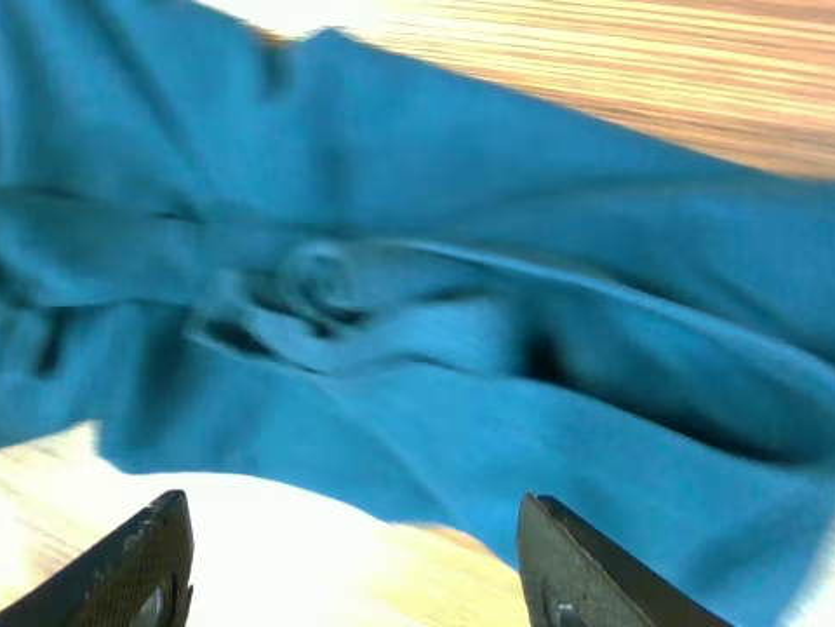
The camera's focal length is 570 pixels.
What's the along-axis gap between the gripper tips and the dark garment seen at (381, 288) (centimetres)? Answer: 11.6 cm
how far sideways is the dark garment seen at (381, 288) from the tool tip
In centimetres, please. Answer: right 0.5 cm
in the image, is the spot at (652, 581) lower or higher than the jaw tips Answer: lower
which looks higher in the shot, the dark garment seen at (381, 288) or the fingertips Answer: the dark garment seen at (381, 288)
